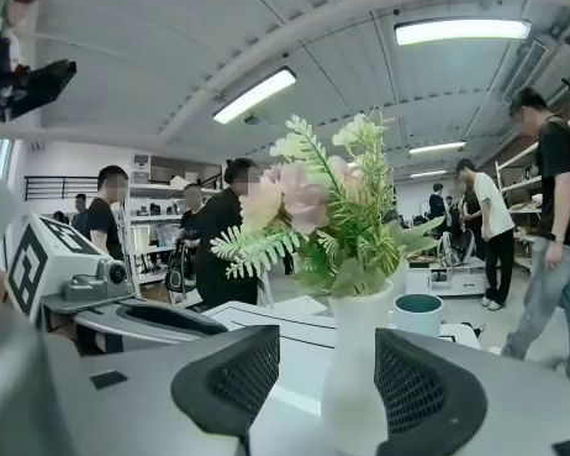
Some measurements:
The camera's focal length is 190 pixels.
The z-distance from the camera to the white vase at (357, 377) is 12.5 cm.
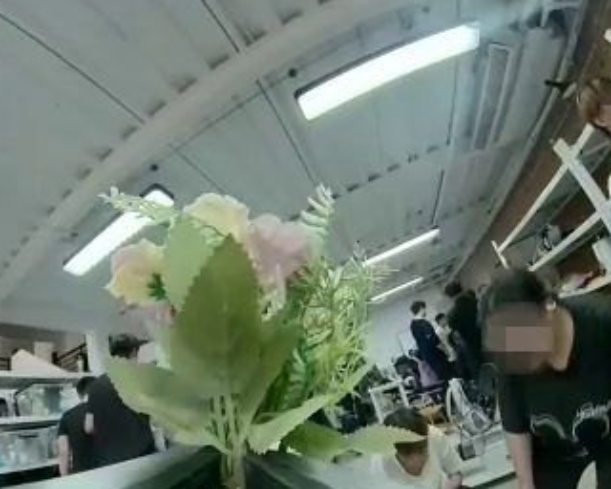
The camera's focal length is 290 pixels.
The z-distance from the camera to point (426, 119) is 272.2 cm.
